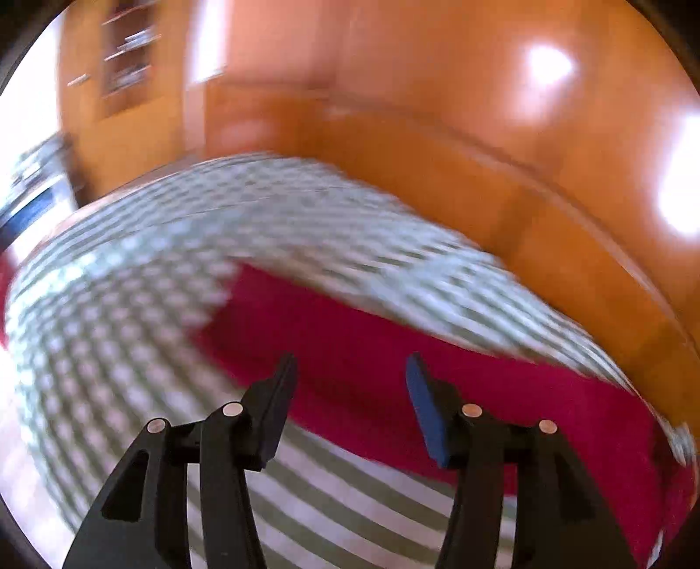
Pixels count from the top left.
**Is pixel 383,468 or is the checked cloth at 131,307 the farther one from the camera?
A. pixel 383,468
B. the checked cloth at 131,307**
B

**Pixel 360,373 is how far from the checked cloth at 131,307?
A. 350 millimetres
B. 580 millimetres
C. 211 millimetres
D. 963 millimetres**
C

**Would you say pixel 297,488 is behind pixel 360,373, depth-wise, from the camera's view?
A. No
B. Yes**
A

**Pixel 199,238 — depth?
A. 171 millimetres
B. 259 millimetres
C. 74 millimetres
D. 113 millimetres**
B

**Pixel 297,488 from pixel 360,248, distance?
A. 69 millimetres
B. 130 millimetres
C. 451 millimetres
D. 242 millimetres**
D

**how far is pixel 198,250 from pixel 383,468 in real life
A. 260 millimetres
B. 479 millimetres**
A

